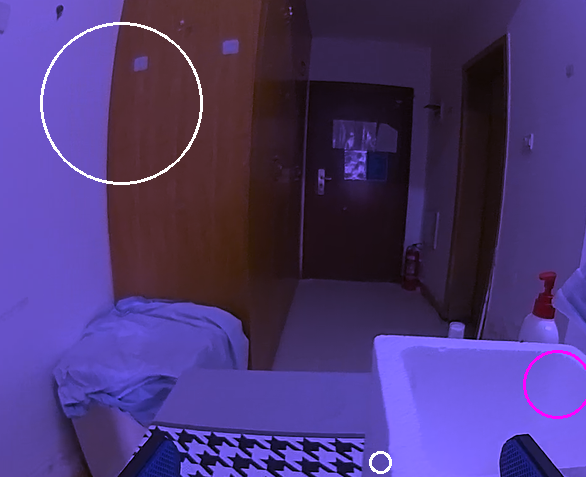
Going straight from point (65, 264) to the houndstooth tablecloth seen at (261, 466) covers 112 cm.
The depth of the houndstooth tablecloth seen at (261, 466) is 34 cm.
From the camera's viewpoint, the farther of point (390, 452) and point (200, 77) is point (200, 77).
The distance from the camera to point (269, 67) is 160 cm.
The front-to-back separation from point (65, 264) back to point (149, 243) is 29 cm.
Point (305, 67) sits 342 cm from the camera.
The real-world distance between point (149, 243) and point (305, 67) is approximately 262 cm.
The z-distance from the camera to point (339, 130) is 379 cm.
